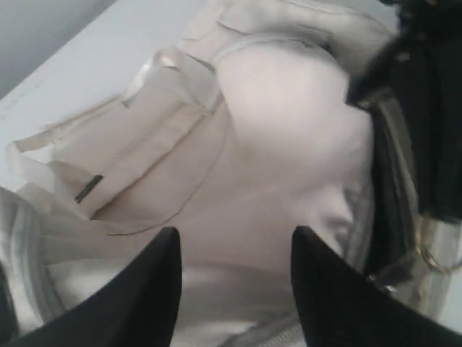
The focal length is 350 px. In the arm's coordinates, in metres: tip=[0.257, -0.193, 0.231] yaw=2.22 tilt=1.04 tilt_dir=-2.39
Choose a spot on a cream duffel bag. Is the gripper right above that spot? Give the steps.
Cream duffel bag: pixel (274, 144)
Where the gripper would land: below the picture
Gap right in the picture ≈ 0.015 m
Gap up in the picture ≈ 0.162 m
Picture right, in the arm's axes = (cos(yaw), sin(yaw)) = (cos(2.22), sin(2.22)) = (-0.605, 0.797)
Picture up, in the arm's axes = (-sin(yaw), cos(yaw)) = (-0.797, -0.605)
Move = gap right × picture right + gap up × picture up = 0.015 × (-0.605, 0.797) + 0.162 × (-0.797, -0.605) = (-0.138, -0.086) m
New position = tip + move = (0.257, -0.193) + (-0.138, -0.086) = (0.119, -0.279) m
Distance to move = √((-0.138)² + (-0.086)²) = 0.163 m
Lined up (within 0.02 m)? 0.163 ≥ 0.02, so no
